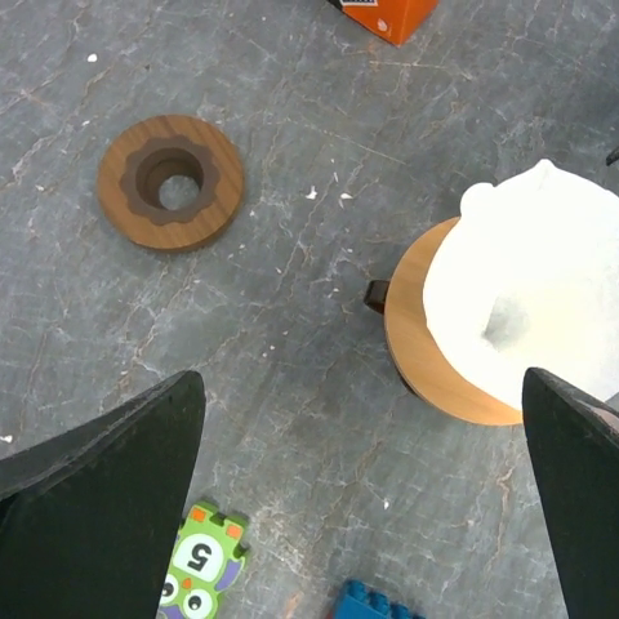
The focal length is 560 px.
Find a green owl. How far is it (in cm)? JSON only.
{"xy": [208, 551], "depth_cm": 34.6}
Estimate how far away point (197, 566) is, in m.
0.344
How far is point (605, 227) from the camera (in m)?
0.252
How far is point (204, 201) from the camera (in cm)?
38.3
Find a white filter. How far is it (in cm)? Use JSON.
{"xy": [504, 319], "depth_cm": 30.8}
